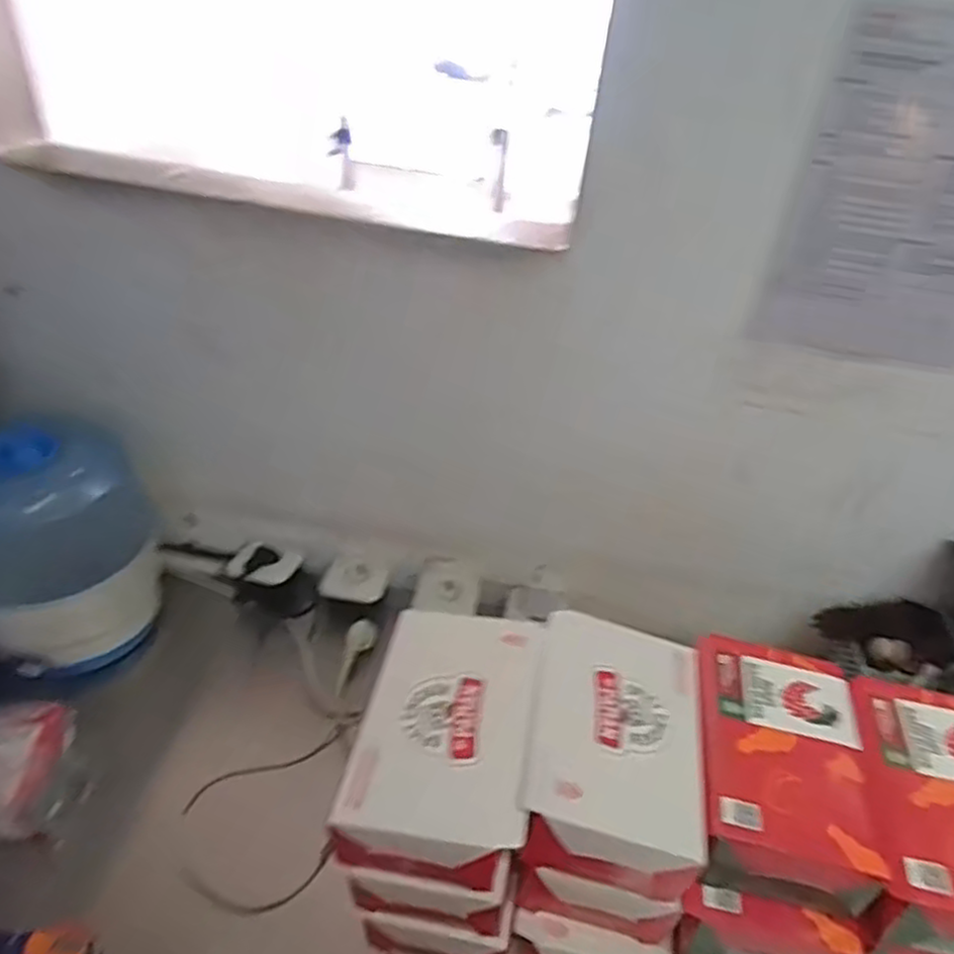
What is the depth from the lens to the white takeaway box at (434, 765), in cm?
52.5
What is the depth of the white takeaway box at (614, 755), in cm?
53.5
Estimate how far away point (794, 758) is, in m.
0.52
